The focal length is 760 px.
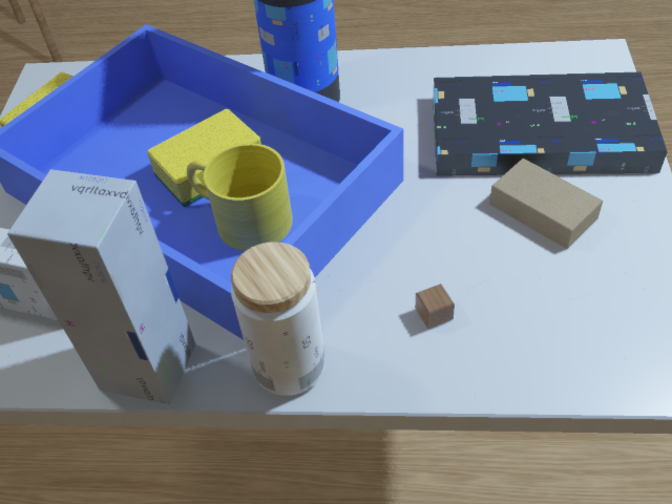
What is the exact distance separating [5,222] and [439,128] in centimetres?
49.6

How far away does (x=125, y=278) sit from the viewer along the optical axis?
0.559m

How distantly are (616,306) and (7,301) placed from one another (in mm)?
589

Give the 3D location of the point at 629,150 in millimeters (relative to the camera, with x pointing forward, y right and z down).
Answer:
(805, 305, -105)

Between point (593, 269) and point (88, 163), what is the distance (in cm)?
57.4

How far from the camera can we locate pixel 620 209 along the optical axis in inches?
31.35

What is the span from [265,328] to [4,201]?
1.446 ft

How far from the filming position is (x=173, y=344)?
26.27 inches

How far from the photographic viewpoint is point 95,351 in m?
0.634

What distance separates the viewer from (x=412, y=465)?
1.584 m

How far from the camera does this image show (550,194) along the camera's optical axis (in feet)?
2.549

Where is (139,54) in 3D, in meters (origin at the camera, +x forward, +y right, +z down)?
(0.943, -0.246, -0.248)

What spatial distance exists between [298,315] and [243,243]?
8.09 inches

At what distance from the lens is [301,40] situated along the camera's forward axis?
0.833 meters

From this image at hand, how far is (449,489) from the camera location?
1547 millimetres

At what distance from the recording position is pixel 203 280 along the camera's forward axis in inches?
26.88

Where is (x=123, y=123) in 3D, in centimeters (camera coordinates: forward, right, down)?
(93.5, -26.4, -16.0)

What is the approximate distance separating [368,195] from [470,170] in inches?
5.07
